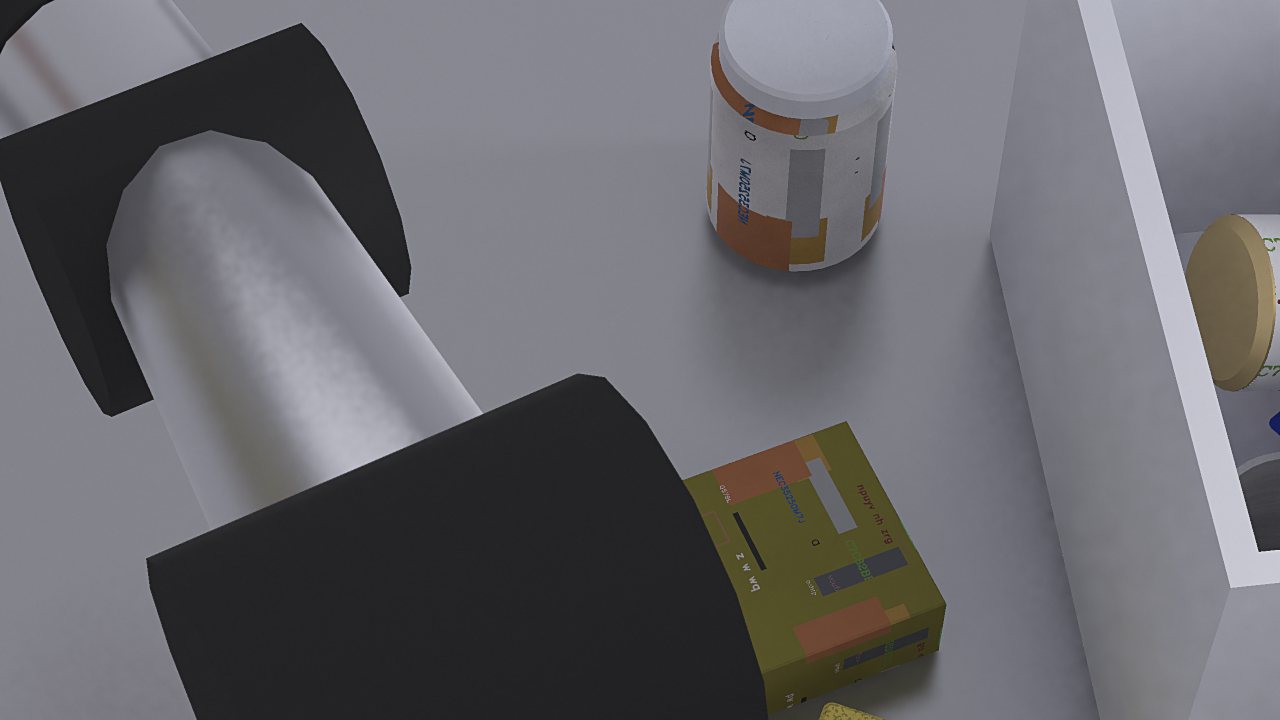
Measure how much further back the point at x=860, y=31 is relative to the point at x=42, y=68. (Unit: inches) Number only.
13.9
In the actual world, the jar at x=799, y=128 is how far from the point at x=42, y=68 (inches)? Number only.
16.5
35 in: is the jar at x=799, y=128 farther than that from the camera? True or false?
true
The point at x=782, y=582 is how far from the camera (inches)? Number only.
46.7
Report the depth value at the point at x=757, y=650. (Unit: inches) Number only.
46.0
Estimate the distance that separates the point at x=182, y=492 and the point at x=860, y=31. (Unit: inches) Number only.
12.9
